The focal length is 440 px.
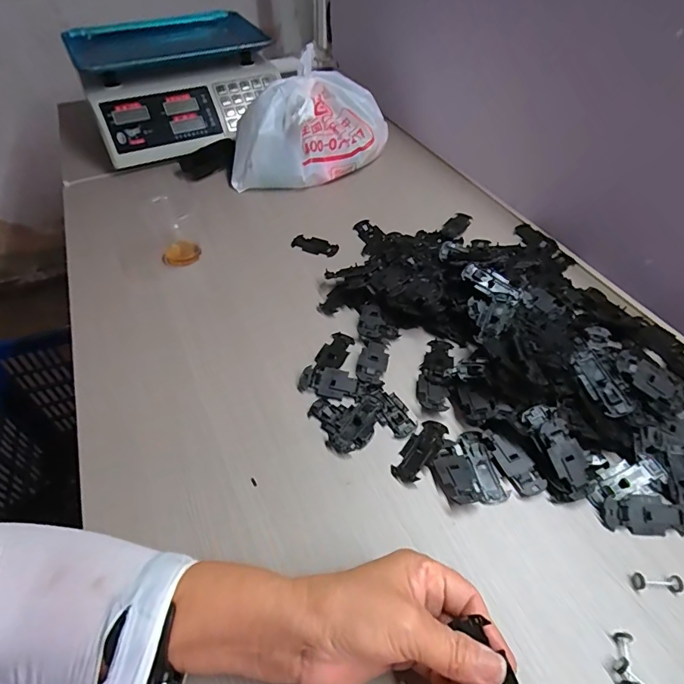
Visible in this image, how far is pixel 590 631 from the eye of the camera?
12.14 inches

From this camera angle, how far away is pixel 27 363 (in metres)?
1.00

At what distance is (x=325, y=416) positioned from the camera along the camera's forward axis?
423 mm

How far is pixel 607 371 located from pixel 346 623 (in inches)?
12.38

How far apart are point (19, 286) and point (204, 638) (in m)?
1.83

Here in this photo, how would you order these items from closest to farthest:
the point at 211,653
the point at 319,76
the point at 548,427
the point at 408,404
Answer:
the point at 211,653 → the point at 548,427 → the point at 408,404 → the point at 319,76

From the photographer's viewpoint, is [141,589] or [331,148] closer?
[141,589]

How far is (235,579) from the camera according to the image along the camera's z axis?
0.882ft

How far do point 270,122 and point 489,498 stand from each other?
0.59 meters

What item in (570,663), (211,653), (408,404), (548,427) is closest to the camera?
(211,653)

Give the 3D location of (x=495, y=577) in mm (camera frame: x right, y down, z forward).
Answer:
(116, 179, 335)

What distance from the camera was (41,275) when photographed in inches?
65.88

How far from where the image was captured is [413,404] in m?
0.43

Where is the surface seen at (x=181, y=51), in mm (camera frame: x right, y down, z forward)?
(-287, -519, 788)

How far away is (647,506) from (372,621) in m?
0.26

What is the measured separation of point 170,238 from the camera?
634 millimetres

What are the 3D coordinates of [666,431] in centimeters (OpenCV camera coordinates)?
(28.5, 7.9, 38.7)

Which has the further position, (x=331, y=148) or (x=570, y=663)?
(x=331, y=148)

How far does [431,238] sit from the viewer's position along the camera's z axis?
616 millimetres

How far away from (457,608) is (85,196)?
2.510 ft

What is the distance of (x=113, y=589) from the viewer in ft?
0.87

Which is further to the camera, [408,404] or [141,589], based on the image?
[408,404]

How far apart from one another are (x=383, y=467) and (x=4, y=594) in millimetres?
274
